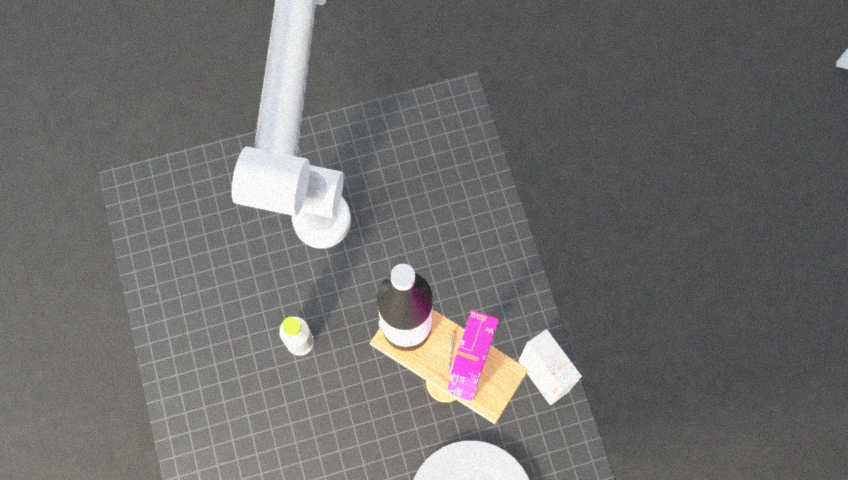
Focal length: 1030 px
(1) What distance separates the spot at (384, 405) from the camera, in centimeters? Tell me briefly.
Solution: About 179cm from the camera.
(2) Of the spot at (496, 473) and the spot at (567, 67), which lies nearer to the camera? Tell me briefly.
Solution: Looks like the spot at (496, 473).
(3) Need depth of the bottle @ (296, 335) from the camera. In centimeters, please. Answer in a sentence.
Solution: I'd estimate 171cm.
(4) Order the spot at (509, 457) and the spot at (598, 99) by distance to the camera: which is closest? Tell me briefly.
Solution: The spot at (509, 457), it seems.
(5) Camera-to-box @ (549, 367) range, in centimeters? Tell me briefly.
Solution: Approximately 164cm.
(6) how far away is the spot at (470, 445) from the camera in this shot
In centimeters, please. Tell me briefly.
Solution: 175cm, roughly.
